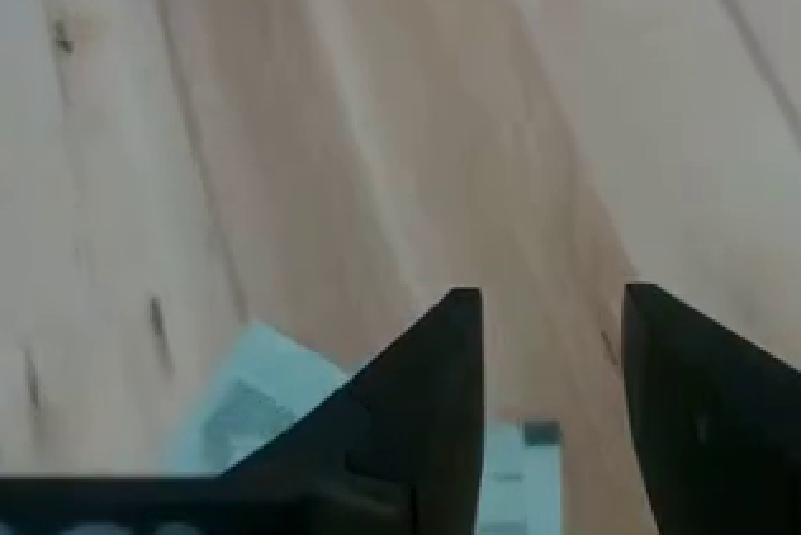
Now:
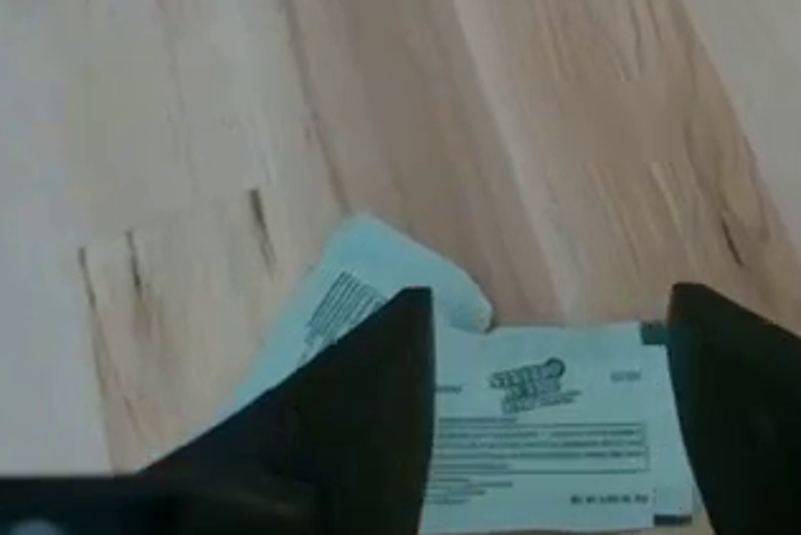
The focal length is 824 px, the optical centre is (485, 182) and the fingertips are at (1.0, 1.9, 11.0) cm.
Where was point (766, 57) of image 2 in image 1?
[638, 162]
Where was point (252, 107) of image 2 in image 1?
[153, 217]
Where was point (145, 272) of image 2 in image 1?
[42, 385]
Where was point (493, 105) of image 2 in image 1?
[384, 213]
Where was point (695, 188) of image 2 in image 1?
[572, 291]
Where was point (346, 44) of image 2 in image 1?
[245, 155]
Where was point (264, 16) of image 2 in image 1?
[167, 128]
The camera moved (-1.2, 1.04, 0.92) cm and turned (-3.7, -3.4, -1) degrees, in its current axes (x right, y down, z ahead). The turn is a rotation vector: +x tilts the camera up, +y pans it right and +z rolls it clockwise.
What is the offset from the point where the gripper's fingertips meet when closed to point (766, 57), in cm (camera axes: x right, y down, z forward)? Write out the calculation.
In image 1: (638, 162)
Lens distortion: small
Corrected for the turn = (638, 162) rotated by (3.7, 3.4, 1) degrees = (691, 111)
Shift in x = 691 − 766 = -75 px
Pixels from centre = 691 − 485 = 206 px
Depth = (focal length × move right − pixels from centre × move ahead) ÷ shift = (824 × (-1.2) − 206 × 0.92) ÷ (-75) = (-988.8 − 189.52) ÷ (-75) = -1178.32 ÷ (-75) = 15.7 cm
Right of the camera = (x − centre x) × depth ÷ focal length = (766 − 485) × 15.7 ÷ 824 = 5.4 cm
Down from the camera = (y − centre y) × depth ÷ focal length = (57 − 182) × 15.7 ÷ 824 = -2.4 cm
Offset = (right, down, depth) − fingertips = (5.4, -2.4, 15.7) − (1.0, 1.9, 11.0) = (4.4, -4.3, 4.7) cm
Would closing now pinch that exact spot? no
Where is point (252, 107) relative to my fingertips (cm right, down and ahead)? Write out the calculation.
In image 1: (153, 217)
Lens distortion: small
Corrected for the turn = (153, 217) rotated by (3.7, 3.4, 1) degrees = (209, 158)
Shift in y = 158 − 107 = 51 px
Pixels from centre = 158 − 182 = -24 px
Depth = (focal length × move down − pixels from centre × move ahead) ÷ shift = (824 × 1.04 − (-24) × 0.92) ÷ 51 = (856.96 − (-22.08)) ÷ 51 = 879.04 ÷ 51 = 17.2 cm
Right of the camera = (x − centre x) × depth ÷ focal length = (252 − 485) × 17.2 ÷ 824 = -4.9 cm
Down from the camera = (y − centre y) × depth ÷ focal length = (107 − 182) × 17.2 ÷ 824 = -1.6 cm
Offset = (right, down, depth) − fingertips = (-4.9, -1.6, 17.2) − (1.0, 1.9, 11.0) = (-5.9, -3.5, 6.2) cm
Would closing now pinch that exact spot? no
